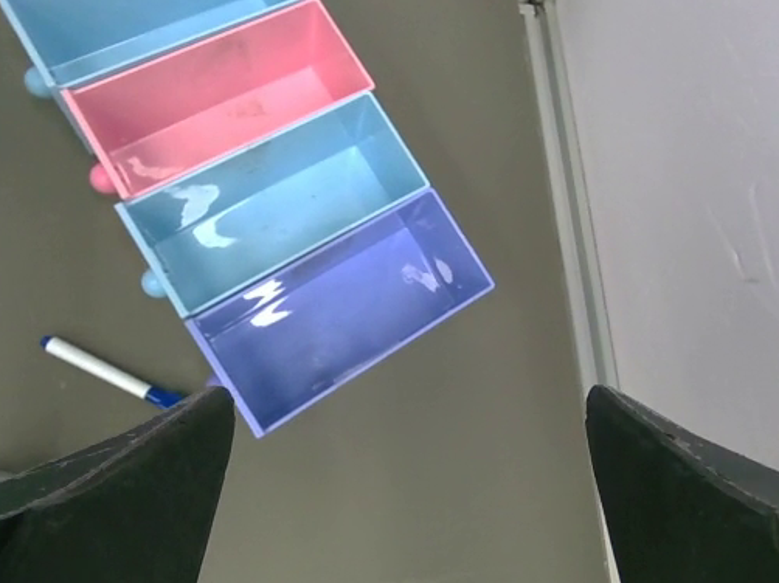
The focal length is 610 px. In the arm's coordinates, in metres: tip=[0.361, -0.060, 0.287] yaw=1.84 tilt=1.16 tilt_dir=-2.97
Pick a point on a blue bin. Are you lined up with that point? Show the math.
Blue bin: pixel (315, 324)
Where the gripper would land, going straight down: (323, 453)
Gap right in the picture: about -0.010 m
Gap up in the picture: about 0.086 m
Picture right, in the arm's axes = (cos(yaw), sin(yaw)) = (cos(1.84), sin(1.84)) = (-0.266, 0.964)
Picture up, in the arm's axes = (-sin(yaw), cos(yaw)) = (-0.964, -0.266)
Move = gap right * picture right + gap up * picture up = -0.010 * (-0.266, 0.964) + 0.086 * (-0.964, -0.266) = (-0.080, -0.033) m
Goal = tip + move = (0.361, -0.060) + (-0.080, -0.033) = (0.281, -0.093) m
Distance to move = sqrt((-0.080)^2 + (-0.033)^2) = 0.087 m
Lined up (within 0.02 m)? 0.087 >= 0.02, so no
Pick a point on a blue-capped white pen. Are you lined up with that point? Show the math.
Blue-capped white pen: pixel (56, 348)
Where the gripper would land, going straight down: (323, 453)
Gap right in the picture: about -0.167 m
Gap up in the picture: about 0.060 m
Picture right, in the arm's axes = (cos(yaw), sin(yaw)) = (cos(1.84), sin(1.84)) = (-0.266, 0.964)
Picture up, in the arm's axes = (-sin(yaw), cos(yaw)) = (-0.964, -0.266)
Move = gap right * picture right + gap up * picture up = -0.167 * (-0.266, 0.964) + 0.060 * (-0.964, -0.266) = (-0.013, -0.177) m
Goal = tip + move = (0.361, -0.060) + (-0.013, -0.177) = (0.348, -0.237) m
Distance to move = sqrt((-0.013)^2 + (-0.177)^2) = 0.177 m
Lined up (within 0.02 m)? 0.177 >= 0.02, so no
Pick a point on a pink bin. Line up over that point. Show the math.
Pink bin: pixel (160, 120)
Where the gripper would land, going straight down: (323, 453)
Gap right in the picture: about -0.123 m
Gap up in the picture: about 0.217 m
Picture right, in the arm's axes = (cos(yaw), sin(yaw)) = (cos(1.84), sin(1.84)) = (-0.266, 0.964)
Picture up, in the arm's axes = (-sin(yaw), cos(yaw)) = (-0.964, -0.266)
Move = gap right * picture right + gap up * picture up = -0.123 * (-0.266, 0.964) + 0.217 * (-0.964, -0.266) = (-0.176, -0.176) m
Goal = tip + move = (0.361, -0.060) + (-0.176, -0.176) = (0.185, -0.236) m
Distance to move = sqrt((-0.176)^2 + (-0.176)^2) = 0.249 m
Lined up to begin with (within 0.02 m)? 0.249 >= 0.02, so no
